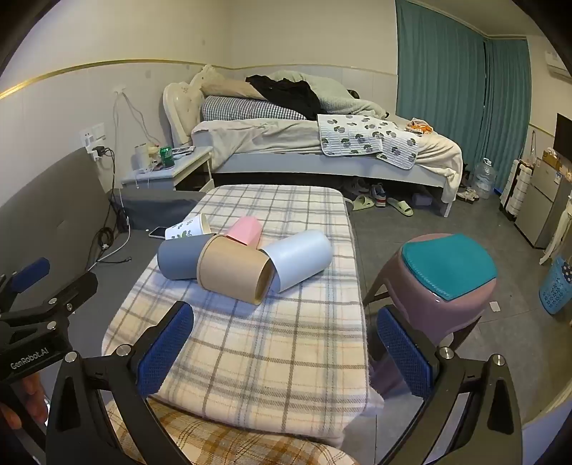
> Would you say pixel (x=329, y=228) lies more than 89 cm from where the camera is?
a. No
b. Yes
a.
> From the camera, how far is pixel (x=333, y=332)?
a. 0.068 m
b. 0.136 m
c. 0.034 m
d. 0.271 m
d.
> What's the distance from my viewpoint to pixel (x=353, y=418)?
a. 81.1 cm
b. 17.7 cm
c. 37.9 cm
b.
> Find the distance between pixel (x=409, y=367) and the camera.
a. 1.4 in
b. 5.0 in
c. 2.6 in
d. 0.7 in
c.
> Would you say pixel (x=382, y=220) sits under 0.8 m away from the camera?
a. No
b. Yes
a.
